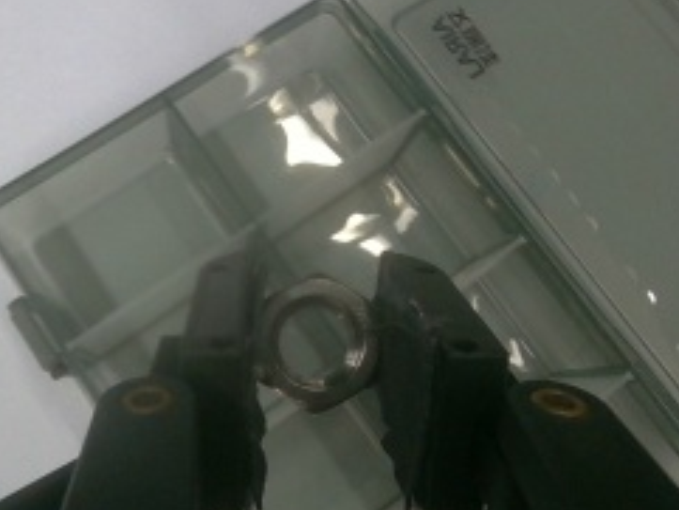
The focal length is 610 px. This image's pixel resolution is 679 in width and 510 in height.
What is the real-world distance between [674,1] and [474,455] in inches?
9.51

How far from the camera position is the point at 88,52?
8.67 inches

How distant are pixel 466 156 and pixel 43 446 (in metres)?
0.164

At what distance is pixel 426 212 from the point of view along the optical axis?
0.227 metres

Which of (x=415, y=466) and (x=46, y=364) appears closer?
(x=415, y=466)

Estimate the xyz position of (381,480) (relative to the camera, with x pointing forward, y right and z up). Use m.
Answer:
(0.205, 0.014, -0.075)

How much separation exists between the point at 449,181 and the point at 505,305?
4.8cm

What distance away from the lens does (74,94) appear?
8.49 inches

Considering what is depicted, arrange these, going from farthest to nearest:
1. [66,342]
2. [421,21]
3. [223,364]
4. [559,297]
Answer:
1. [421,21]
2. [559,297]
3. [66,342]
4. [223,364]

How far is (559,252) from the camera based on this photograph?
189 mm

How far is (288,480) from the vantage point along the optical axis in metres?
0.200

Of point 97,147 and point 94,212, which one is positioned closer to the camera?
point 97,147

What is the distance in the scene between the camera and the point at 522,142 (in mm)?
228

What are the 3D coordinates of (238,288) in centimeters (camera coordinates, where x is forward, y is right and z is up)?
(8.8, -1.5, -0.5)

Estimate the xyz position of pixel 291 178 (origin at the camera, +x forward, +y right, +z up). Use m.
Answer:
(0.222, -0.018, 0.027)

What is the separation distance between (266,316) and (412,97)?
12.6 cm

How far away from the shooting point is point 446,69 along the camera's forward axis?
8.50 inches

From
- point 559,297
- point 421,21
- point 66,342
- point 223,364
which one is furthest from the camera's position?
point 421,21

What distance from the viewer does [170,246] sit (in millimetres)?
208

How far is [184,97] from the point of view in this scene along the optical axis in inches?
7.29

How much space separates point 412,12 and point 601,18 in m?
0.085

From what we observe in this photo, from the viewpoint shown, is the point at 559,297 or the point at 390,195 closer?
the point at 559,297
